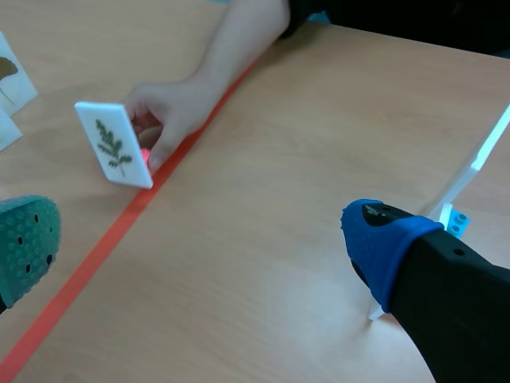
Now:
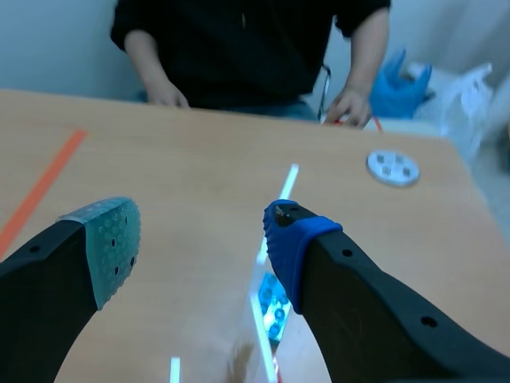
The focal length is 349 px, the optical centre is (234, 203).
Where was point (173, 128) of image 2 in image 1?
[355, 52]
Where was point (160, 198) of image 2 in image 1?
[335, 117]
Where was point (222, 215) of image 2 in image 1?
[395, 144]
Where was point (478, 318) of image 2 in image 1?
out of view
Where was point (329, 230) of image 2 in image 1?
on the gripper
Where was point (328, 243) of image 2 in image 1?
on the gripper
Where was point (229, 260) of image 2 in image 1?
[397, 187]
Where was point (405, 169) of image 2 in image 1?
out of view
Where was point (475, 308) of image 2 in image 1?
out of view
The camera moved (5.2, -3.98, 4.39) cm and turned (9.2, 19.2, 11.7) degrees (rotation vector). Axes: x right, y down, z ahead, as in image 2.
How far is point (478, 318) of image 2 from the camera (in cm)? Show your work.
In image 1: out of view, so can't triangulate
Estimated depth: about 36.9 cm
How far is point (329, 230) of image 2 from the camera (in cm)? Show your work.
In image 1: it moves with the camera, so can't triangulate
Estimated depth: about 7.9 cm
